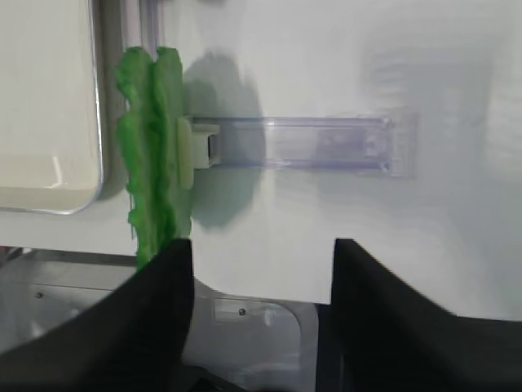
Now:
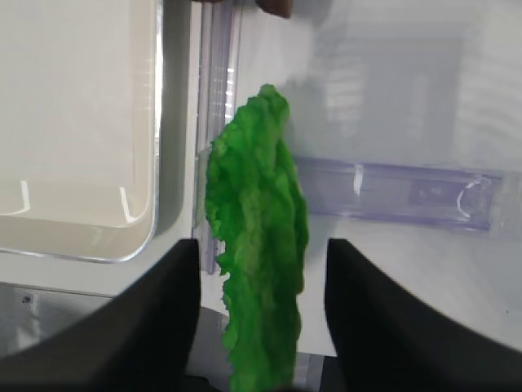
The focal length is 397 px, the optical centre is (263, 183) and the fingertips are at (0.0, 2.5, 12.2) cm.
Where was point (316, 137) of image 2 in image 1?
[233, 99]
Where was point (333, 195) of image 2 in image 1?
[254, 149]
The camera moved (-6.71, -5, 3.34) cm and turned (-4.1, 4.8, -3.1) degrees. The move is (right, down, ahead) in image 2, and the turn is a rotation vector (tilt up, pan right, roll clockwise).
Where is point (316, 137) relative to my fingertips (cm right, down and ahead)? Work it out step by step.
In image 1: (233, 99)
Lens distortion: small
Without the rotation = (233, 99) rotated by (4.1, -4.8, 3.1) degrees = (204, 65)
Parallax in x = 204 − 316 = -112 px
Pixels from centre = 204 − 263 = -59 px
Depth = (focal length × move right − pixels from centre × move ahead) / parallax = (397 × (-6.71) − (-59) × 3.34) / (-112) = (-2663.87 − (-197.06)) / (-112) = -2466.81 / (-112) = 22.0 cm
Right of the camera = (x − centre x) × depth / focal length = (316 − 263) × 22.0 / 397 = 2.9 cm
Down from the camera = (y − centre y) × depth / focal length = (137 − 183) × 22.0 / 397 = -2.5 cm
Offset = (right, down, depth) − fingertips = (2.9, -2.5, 22.0) − (0.0, 2.5, 12.2) = (2.9, -5.0, 9.8) cm
If I closed now, would that point be between the fingertips? no
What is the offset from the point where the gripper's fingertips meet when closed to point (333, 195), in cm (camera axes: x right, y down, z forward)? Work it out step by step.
In image 1: (254, 149)
Lens distortion: small
Without the rotation = (254, 149) rotated by (4.1, -4.8, 3.1) degrees = (223, 119)
Parallax in x = 223 − 333 = -110 px
Pixels from centre = 223 − 263 = -40 px
Depth = (focal length × move right − pixels from centre × move ahead) / parallax = (397 × (-6.71) − (-40) × 3.34) / (-110) = (-2663.87 − (-133.6)) / (-110) = -2530.27 / (-110) = 23.0 cm
Right of the camera = (x − centre x) × depth / focal length = (333 − 263) × 23.0 / 397 = 4.1 cm
Down from the camera = (y − centre y) × depth / focal length = (195 − 183) × 23.0 / 397 = 0.7 cm
Offset = (right, down, depth) − fingertips = (4.1, 0.7, 23.0) − (0.0, 2.5, 12.2) = (4.1, -1.8, 10.8) cm
If I closed now, would that point be between the fingertips? no
